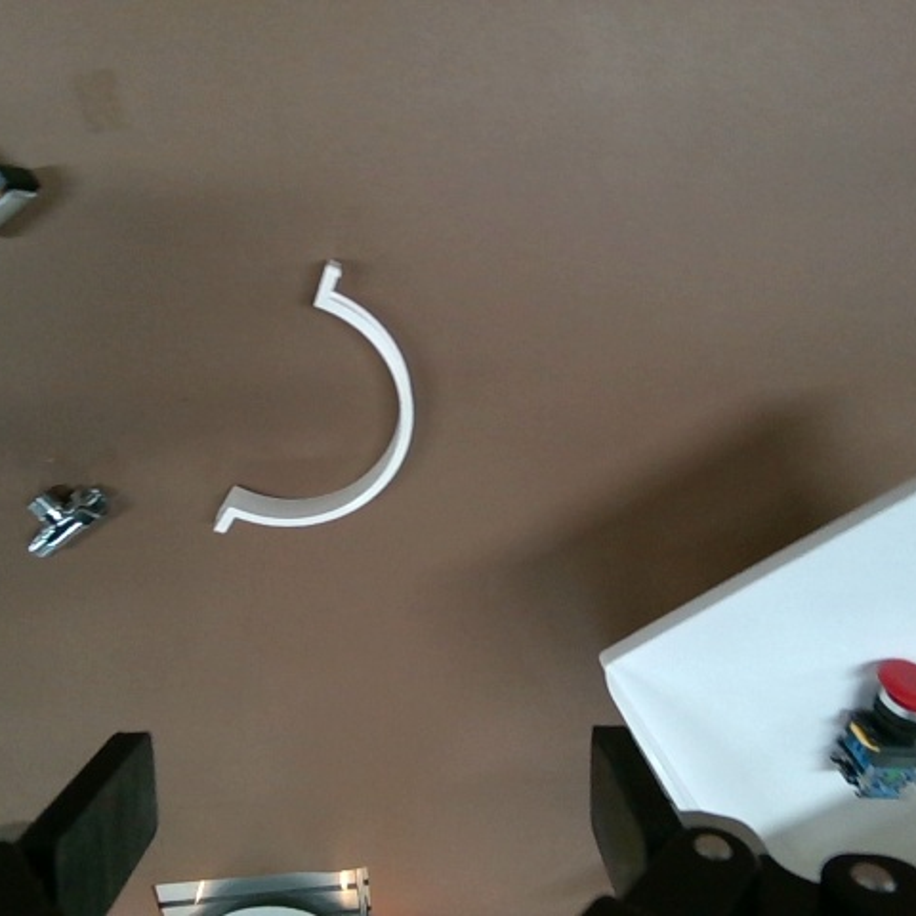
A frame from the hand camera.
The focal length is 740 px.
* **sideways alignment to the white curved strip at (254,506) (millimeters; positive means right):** -104
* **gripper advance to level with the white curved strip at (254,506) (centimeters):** 33.4
